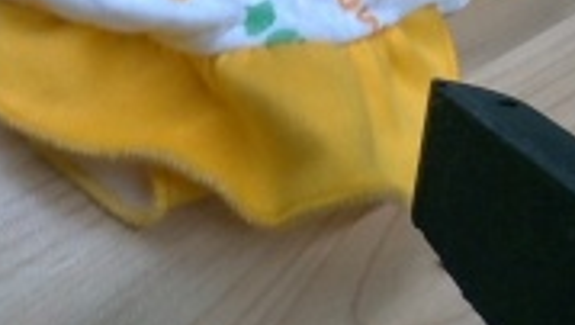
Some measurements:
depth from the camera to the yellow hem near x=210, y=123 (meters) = 0.137
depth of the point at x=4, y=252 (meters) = 0.130
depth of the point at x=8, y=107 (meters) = 0.127
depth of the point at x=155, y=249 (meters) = 0.139
